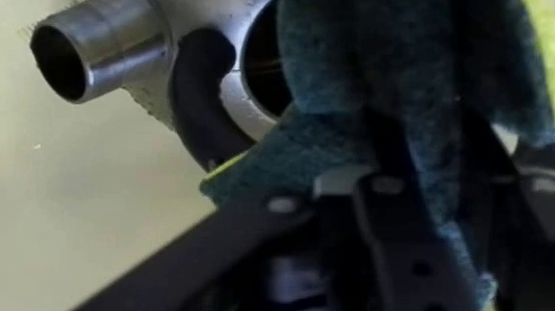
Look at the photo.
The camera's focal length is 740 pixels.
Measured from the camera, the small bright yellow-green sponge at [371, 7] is 14.6 centimetres away.
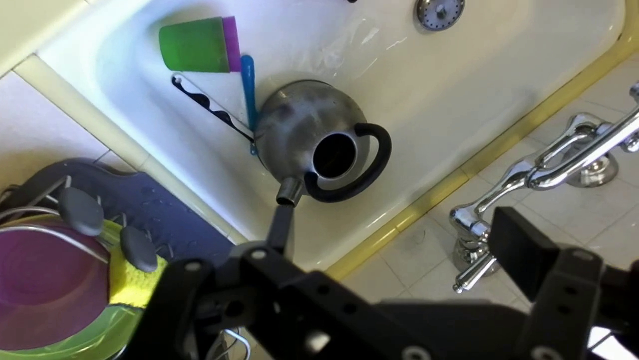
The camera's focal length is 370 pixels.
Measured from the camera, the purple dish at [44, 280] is 37.0 centimetres away.
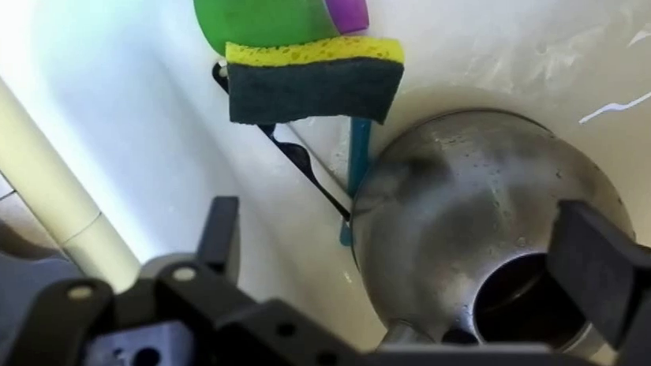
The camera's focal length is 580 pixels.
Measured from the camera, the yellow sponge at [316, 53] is 36.1 centimetres away.
